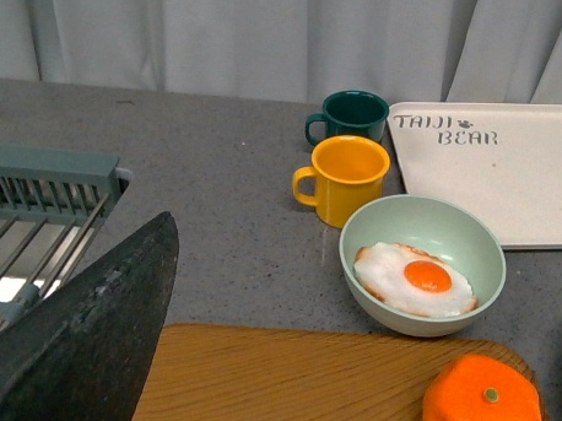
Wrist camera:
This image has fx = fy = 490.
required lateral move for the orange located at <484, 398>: Right.
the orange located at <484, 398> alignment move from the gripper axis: 78 mm to the right, 204 mm down.
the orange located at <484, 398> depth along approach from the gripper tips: 91 mm.
